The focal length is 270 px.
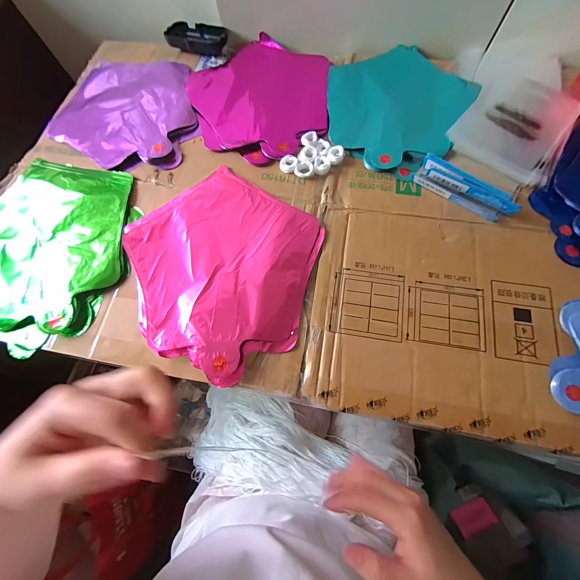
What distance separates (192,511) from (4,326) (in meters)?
0.379

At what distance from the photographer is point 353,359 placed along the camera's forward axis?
0.298 metres

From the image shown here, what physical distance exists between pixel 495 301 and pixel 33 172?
0.661 metres

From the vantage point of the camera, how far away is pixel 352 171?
1.244 feet

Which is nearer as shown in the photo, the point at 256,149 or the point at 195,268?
the point at 195,268

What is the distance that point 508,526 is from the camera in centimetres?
62.0

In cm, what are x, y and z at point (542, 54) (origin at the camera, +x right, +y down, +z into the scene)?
(43.0, -40.1, 45.6)

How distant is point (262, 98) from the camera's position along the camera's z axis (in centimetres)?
43.3

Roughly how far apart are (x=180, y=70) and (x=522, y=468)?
40.65 inches

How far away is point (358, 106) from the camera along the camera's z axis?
42.0 centimetres

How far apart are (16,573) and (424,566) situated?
32.8cm

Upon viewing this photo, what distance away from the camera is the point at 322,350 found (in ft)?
0.996

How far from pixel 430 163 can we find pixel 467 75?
267 mm

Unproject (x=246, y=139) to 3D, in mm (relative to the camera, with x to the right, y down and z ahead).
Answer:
(-66, -229, 407)

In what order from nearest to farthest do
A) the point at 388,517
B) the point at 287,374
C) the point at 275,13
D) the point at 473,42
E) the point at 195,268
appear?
the point at 388,517 < the point at 287,374 < the point at 195,268 < the point at 473,42 < the point at 275,13

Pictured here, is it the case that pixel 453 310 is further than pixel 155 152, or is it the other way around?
pixel 155 152

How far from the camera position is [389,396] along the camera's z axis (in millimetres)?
285

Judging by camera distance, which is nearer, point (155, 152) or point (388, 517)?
point (388, 517)

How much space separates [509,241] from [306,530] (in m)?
0.436

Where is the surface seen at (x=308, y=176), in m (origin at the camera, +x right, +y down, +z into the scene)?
(0.025, -0.159, 0.376)

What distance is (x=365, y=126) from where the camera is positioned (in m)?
0.400

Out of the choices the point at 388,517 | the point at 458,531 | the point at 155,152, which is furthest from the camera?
the point at 458,531

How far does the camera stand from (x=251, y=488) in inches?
15.82
